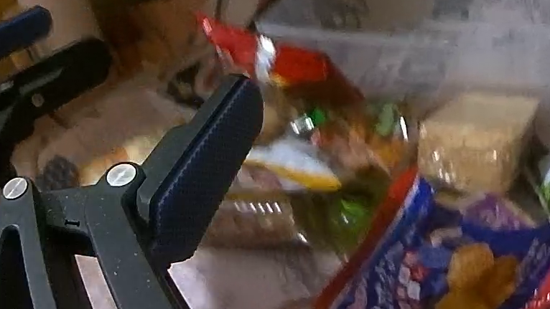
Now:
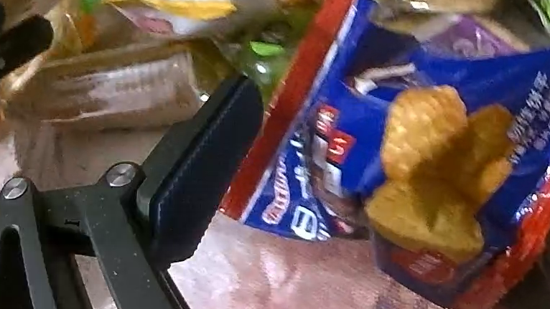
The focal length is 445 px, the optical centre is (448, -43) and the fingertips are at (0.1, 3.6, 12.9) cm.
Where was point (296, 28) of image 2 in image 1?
[375, 196]
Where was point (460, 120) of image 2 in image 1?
[490, 262]
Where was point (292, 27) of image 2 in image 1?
[372, 195]
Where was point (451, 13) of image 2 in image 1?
[480, 192]
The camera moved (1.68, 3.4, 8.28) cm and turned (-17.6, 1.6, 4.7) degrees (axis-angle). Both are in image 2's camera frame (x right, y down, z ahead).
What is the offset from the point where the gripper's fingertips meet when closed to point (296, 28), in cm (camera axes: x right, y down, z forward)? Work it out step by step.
Match in image 1: (375, 196)
Lens distortion: large, but it has little effect on this depth
Corrected for the turn = (375, 196) rotated by (17.6, -1.6, -4.7) degrees = (383, 46)
Shift in x = 383 − 296 = 87 px
Pixels from centre = 383 − 448 = -65 px
Depth = (focal length × move right − pixels from centre × move ahead) ÷ shift = (445 × 1.68 − (-65) × 8.28) ÷ 87 = (747.6 − (-538.2)) ÷ 87 = 1285.8 ÷ 87 = 14.8 cm
Right of the camera ≈ -5.3 cm
Down from the camera ≈ 2.5 cm
From the fingertips = (right, down, depth) − fingertips = (-5.3, 2.5, 14.8) − (0.1, 3.6, 12.9) = (-5.4, -1.1, 1.9) cm
Would the fingertips close on that exact spot? no
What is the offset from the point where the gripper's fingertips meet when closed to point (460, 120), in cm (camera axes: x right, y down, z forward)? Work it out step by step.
Match in image 1: (490, 262)
Lens distortion: too large to triangulate
Depth by eye ≈ 9.0 cm
Right of the camera ≈ 0.3 cm
Down from the camera ≈ 3.5 cm
From the fingertips = (right, down, depth) − fingertips = (0.3, 3.5, 9.0) − (0.1, 3.6, 12.9) = (0.2, -0.1, -3.9) cm
Would the fingertips close on that exact spot? maybe
